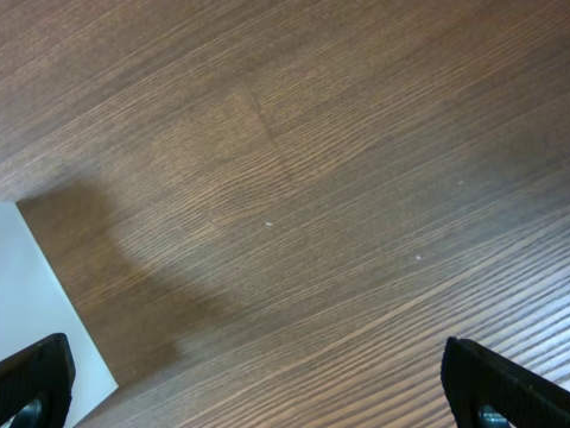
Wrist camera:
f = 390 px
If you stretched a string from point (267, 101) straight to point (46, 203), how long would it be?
0.210 metres
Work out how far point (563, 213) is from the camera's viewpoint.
0.303 metres
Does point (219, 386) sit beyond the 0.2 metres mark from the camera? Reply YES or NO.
YES
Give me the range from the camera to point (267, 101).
0.318 metres
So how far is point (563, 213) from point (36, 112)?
0.443 metres
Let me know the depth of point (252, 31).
0.321 metres
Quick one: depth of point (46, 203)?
0.324 metres
